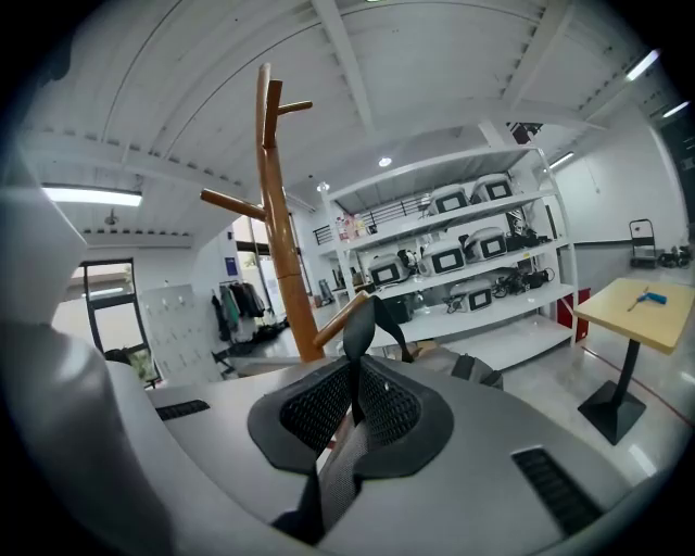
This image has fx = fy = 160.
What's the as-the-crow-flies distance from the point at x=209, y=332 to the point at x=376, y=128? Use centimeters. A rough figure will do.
438 centimeters
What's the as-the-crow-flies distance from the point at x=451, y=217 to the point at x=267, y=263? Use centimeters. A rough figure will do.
557 centimeters
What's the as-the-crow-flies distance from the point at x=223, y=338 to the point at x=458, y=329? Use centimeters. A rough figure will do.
389 centimeters
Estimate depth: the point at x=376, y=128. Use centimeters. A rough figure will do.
153 centimeters
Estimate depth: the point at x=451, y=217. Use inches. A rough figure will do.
40 inches
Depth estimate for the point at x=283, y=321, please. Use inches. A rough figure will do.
176 inches
